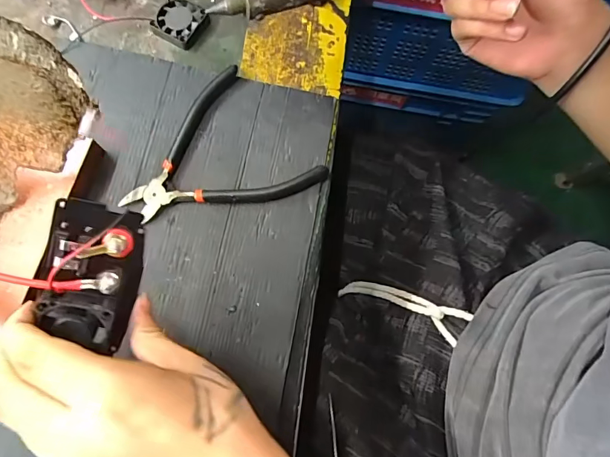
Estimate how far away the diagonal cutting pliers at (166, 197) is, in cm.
32.7
